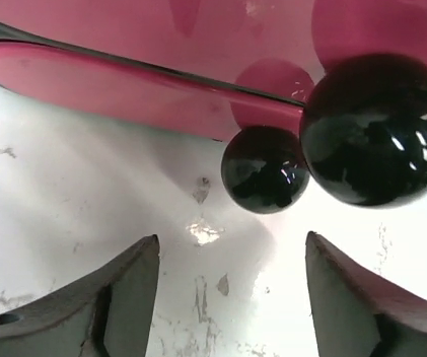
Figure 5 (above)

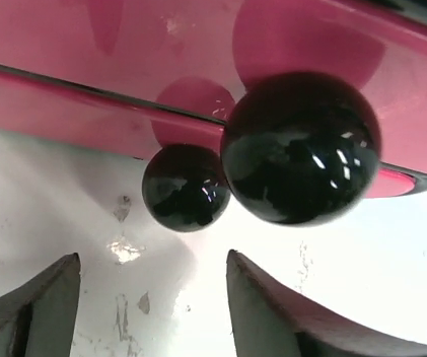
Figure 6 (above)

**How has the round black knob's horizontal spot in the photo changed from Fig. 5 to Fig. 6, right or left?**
left

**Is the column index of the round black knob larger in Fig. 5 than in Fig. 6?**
yes

